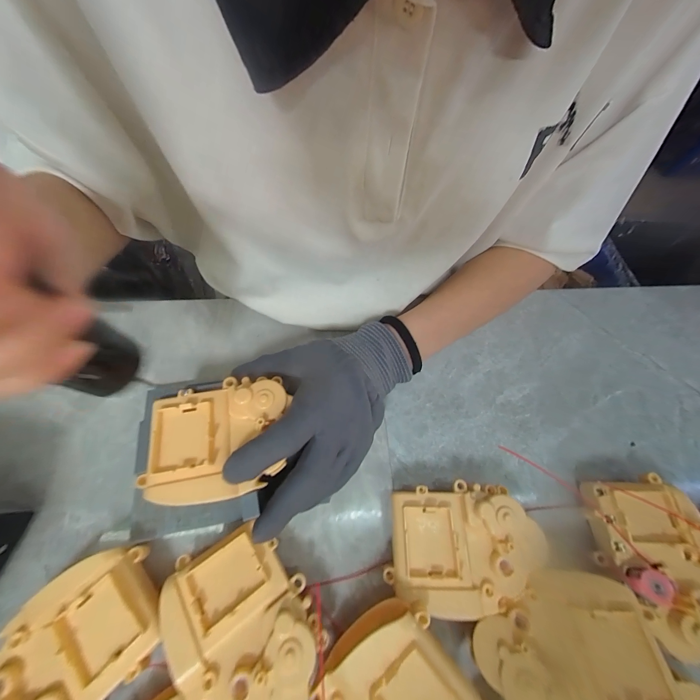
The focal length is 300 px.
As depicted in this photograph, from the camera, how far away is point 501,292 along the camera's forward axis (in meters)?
0.27

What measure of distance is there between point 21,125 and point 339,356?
0.21m

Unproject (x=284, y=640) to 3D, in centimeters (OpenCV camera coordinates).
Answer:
(-3.6, 16.1, 16.4)

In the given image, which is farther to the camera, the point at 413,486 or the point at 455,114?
the point at 413,486

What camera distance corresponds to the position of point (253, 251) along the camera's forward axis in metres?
0.22

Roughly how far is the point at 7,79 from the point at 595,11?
28.6 cm

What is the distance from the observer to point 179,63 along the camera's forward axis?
0.447ft

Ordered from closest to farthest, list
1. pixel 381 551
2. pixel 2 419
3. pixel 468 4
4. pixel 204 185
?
pixel 468 4, pixel 204 185, pixel 381 551, pixel 2 419

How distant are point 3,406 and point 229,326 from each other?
0.19 meters

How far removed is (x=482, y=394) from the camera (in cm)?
27.2

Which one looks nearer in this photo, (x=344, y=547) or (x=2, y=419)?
(x=344, y=547)

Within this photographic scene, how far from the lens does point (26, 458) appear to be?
0.753 feet

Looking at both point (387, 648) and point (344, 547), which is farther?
point (344, 547)

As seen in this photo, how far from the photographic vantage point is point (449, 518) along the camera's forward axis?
20.1 centimetres

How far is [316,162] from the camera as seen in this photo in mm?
170

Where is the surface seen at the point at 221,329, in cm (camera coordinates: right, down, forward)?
(-12.3, -2.0, 28.5)

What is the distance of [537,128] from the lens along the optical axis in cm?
16.9

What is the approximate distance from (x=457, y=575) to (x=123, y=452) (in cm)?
25.8

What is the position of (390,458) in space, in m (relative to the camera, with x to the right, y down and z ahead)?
(0.033, 0.090, 0.245)

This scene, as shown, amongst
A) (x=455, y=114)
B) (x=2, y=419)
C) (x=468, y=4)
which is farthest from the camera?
(x=2, y=419)

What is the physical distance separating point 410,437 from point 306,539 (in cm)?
11.1

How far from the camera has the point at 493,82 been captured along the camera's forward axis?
15.1 cm

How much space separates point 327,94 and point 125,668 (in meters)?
0.32
